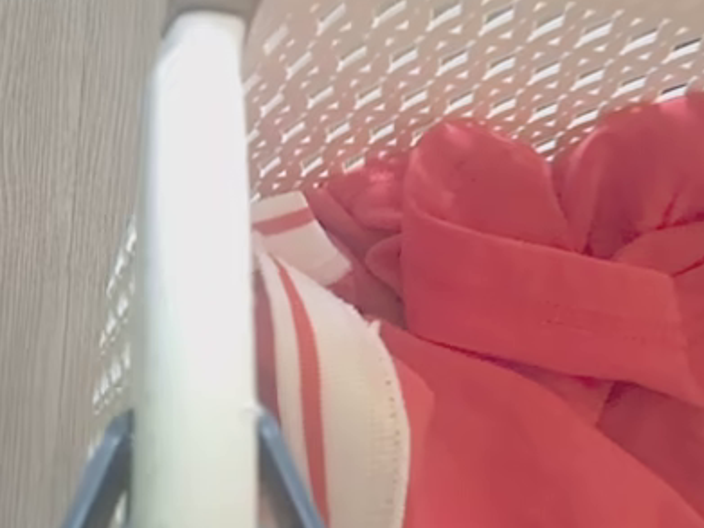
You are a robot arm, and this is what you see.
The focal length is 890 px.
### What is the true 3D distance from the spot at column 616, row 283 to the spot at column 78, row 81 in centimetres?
~39.6 centimeters

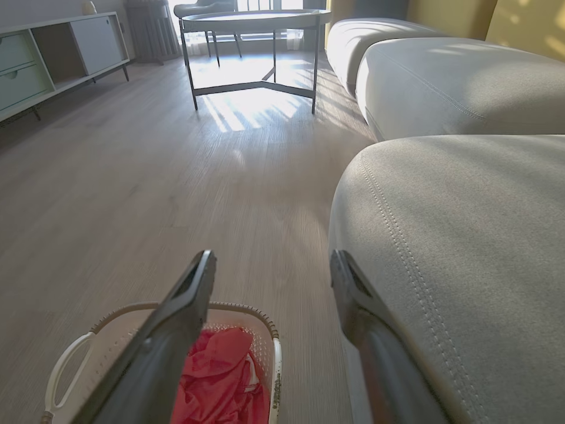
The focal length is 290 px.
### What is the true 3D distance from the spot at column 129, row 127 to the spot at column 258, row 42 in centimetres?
~208.0 centimeters

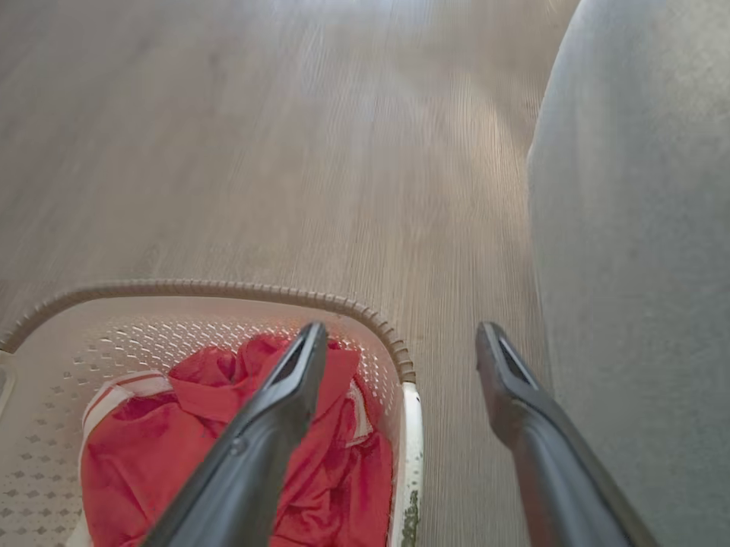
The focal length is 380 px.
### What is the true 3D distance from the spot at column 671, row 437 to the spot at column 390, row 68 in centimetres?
~67.9 centimeters

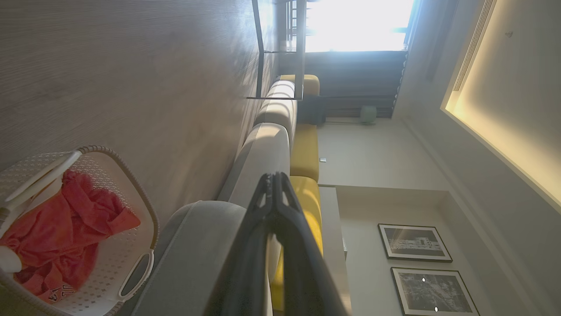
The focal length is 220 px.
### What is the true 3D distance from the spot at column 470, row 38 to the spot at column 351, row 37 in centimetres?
~162.8 centimeters

